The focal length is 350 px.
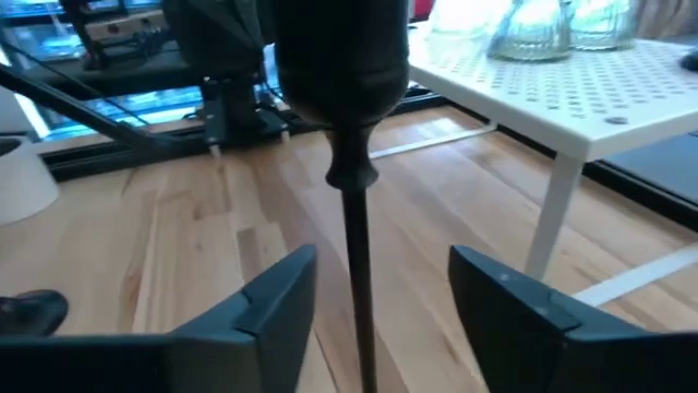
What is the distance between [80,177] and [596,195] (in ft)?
2.183

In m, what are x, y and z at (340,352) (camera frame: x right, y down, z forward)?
(-0.011, 0.110, 0.250)

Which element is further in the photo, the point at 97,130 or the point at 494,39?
the point at 97,130

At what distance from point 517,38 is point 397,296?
0.237 meters

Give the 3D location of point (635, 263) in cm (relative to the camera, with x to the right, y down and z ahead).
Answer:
(24.2, 5.8, 30.4)

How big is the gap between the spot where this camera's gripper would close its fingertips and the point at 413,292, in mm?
196

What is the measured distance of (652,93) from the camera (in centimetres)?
20.9

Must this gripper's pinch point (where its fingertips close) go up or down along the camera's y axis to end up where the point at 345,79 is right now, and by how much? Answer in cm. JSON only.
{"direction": "up", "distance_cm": 4.4}

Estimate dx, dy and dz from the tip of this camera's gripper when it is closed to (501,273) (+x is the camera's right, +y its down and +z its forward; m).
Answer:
(0.023, -0.001, -0.027)

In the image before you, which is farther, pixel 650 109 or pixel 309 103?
pixel 650 109

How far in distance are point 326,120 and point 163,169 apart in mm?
497

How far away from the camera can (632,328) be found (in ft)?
0.194

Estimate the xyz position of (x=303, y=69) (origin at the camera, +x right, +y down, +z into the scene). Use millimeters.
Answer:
(-12, -28, 79)

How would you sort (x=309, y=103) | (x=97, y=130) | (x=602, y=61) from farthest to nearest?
(x=97, y=130), (x=602, y=61), (x=309, y=103)

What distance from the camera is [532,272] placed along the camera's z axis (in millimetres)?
214

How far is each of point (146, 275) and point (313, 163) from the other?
0.812 ft

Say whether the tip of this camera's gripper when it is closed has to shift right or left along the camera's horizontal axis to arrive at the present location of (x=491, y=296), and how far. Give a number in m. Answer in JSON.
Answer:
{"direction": "right", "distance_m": 0.020}

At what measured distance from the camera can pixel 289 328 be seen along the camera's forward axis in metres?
0.075

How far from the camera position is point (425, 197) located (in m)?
0.407

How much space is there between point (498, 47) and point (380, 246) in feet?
0.677

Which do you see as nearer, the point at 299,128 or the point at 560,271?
the point at 560,271

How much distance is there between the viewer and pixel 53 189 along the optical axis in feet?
1.451

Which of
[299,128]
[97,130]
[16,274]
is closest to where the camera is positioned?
[16,274]

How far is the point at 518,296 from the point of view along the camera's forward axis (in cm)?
7.1

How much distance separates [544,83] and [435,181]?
20.8 centimetres

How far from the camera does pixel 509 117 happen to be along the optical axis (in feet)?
0.676

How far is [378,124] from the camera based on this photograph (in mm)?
594
